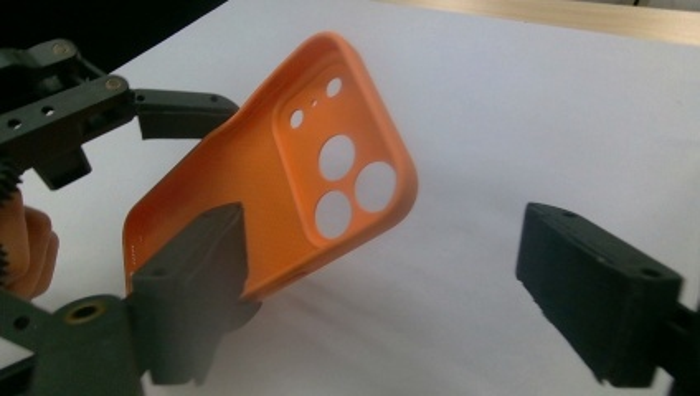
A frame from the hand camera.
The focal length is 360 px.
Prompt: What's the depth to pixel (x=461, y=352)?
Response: 17.1 cm

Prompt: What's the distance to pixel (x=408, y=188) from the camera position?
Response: 9.9 cm

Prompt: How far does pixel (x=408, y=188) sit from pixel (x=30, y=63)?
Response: 14.0 cm

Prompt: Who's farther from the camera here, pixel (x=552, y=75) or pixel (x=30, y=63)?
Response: Pixel (x=552, y=75)

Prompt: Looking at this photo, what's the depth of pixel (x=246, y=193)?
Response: 14.8 cm

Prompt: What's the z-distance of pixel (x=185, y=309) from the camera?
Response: 6.5 cm

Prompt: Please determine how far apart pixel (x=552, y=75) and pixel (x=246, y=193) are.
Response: 26.5 cm

